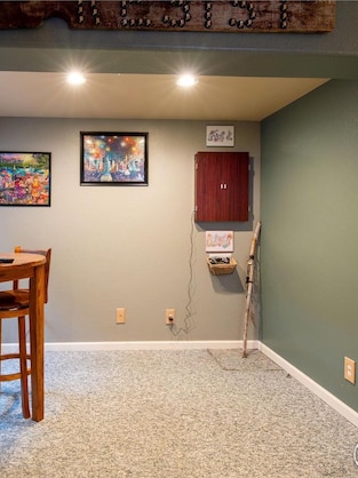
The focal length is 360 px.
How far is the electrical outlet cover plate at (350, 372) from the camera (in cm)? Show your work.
Endpoints: (349, 357), (349, 383)
Actual span ≈ 15.7 cm
Span in the image = 383 - 357 = 26 px
Distance from the camera = focal length × actual span / span in the image = 360 × 15.7 / 26 = 217.4 cm
